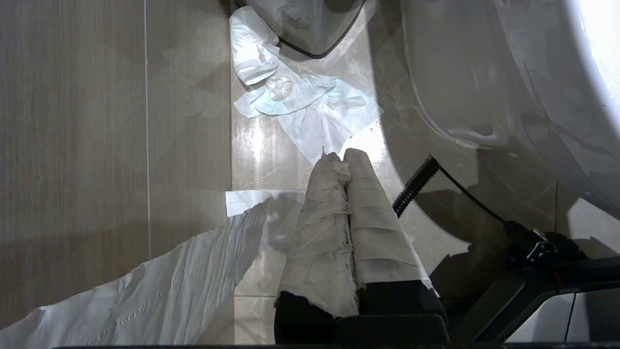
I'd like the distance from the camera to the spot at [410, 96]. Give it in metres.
0.580 m.
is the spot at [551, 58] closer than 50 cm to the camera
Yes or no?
Yes.
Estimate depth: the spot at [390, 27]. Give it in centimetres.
58.3 cm.
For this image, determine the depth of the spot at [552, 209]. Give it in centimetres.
57.0 cm.
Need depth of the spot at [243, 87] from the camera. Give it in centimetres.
57.5 cm.
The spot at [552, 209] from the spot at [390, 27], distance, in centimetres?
44.2 cm.
